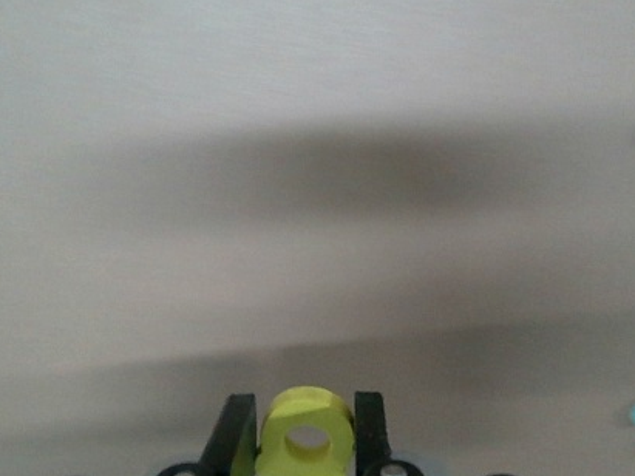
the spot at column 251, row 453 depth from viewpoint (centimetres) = 15.8
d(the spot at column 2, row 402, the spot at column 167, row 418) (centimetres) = 5.8
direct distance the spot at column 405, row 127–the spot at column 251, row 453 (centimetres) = 10.4
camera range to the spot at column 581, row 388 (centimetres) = 20.5
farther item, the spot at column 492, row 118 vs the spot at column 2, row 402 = spot at column 2, row 402
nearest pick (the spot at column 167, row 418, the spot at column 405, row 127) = spot at column 405, row 127
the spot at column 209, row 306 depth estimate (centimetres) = 20.3
